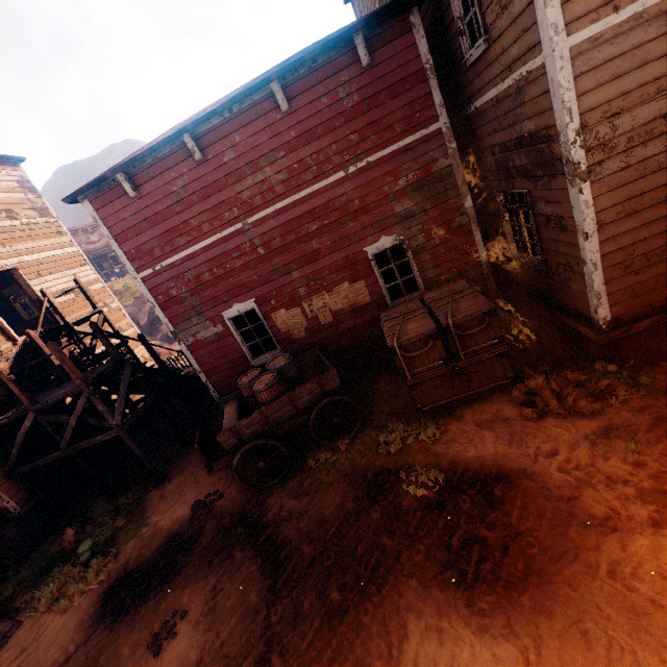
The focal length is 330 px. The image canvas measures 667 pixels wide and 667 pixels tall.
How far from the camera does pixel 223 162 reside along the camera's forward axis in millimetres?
7273

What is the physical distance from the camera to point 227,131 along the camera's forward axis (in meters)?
7.05

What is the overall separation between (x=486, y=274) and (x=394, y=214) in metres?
2.64

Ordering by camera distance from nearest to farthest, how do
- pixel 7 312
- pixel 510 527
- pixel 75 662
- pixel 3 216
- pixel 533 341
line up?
pixel 510 527 → pixel 75 662 → pixel 533 341 → pixel 3 216 → pixel 7 312

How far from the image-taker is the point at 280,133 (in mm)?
7039

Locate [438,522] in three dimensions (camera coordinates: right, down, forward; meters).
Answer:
(1.52, 2.75, 4.85)

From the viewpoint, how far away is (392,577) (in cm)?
445

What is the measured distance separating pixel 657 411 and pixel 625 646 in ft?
10.7

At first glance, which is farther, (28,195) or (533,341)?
(28,195)

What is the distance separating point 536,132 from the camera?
16.4 ft

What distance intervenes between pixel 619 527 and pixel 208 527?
22.3 ft

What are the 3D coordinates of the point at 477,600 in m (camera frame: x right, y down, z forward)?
(1.66, 3.08, 3.84)

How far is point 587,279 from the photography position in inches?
202

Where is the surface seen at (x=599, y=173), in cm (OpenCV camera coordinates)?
(359, -216, 450)

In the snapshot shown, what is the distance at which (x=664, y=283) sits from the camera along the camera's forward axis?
502 centimetres

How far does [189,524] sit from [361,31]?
10.4 metres

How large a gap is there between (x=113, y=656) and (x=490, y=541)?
19.7ft

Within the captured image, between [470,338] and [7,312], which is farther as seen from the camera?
[7,312]

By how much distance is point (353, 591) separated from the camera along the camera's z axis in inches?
178

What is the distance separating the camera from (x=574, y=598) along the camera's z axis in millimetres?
3508

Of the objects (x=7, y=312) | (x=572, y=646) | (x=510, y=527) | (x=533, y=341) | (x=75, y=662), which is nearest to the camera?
(x=572, y=646)

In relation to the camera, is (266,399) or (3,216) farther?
(3,216)

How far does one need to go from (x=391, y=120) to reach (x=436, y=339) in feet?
15.0
